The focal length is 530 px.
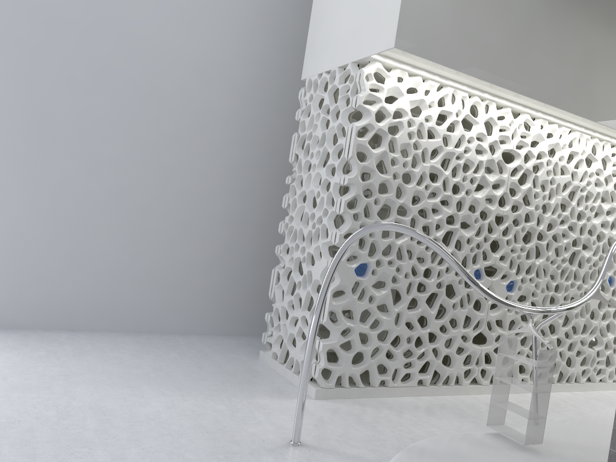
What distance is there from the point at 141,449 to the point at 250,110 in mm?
4421

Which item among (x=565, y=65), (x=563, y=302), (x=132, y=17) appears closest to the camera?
(x=565, y=65)

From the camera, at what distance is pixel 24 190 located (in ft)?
18.3

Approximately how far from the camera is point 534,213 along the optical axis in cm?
600

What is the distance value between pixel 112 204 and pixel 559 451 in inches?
195

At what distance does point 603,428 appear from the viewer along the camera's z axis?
15.6ft

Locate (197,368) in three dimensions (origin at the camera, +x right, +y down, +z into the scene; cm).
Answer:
(-108, 134, 521)

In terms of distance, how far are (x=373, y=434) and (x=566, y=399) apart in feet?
10.5

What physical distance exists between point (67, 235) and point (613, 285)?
6.65 m

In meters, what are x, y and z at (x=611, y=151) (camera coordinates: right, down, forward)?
(3.74, -0.98, 6.58)

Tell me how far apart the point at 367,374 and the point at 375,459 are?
73.1 inches

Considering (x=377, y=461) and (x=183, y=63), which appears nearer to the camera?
(x=377, y=461)

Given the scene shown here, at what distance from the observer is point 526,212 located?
5930mm

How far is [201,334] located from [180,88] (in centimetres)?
298

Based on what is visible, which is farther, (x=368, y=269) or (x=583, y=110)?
(x=583, y=110)

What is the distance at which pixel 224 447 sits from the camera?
3.56m

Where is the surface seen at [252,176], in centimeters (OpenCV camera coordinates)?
(-71, -69, 677)

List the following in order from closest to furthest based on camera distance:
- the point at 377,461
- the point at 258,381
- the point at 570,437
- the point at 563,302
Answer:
the point at 377,461
the point at 570,437
the point at 258,381
the point at 563,302

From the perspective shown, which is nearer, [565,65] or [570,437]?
[570,437]

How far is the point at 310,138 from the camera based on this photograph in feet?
18.3

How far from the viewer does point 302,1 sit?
22.7 feet

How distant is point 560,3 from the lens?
5.34 meters

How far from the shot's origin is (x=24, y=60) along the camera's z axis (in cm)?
547
